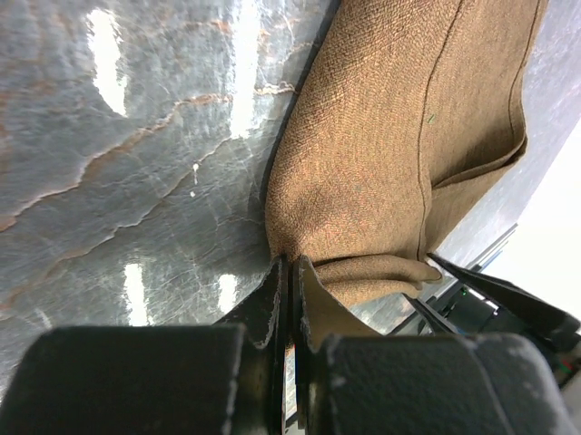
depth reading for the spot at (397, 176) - 8.2 in
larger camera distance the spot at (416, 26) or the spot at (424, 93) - The spot at (424, 93)
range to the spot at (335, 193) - 6.7 in
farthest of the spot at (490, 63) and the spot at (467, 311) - The spot at (467, 311)
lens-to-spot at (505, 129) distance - 11.3 in
